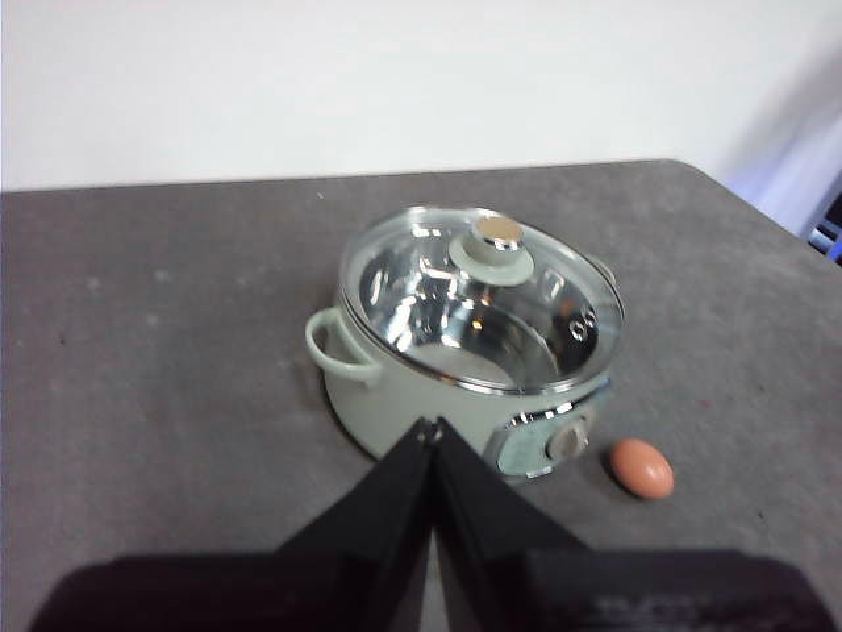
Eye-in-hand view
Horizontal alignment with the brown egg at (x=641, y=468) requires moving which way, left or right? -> Right
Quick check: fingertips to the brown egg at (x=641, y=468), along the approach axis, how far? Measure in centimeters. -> 32 centimeters
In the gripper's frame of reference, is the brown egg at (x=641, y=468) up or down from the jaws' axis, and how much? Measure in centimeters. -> Down 23 centimeters
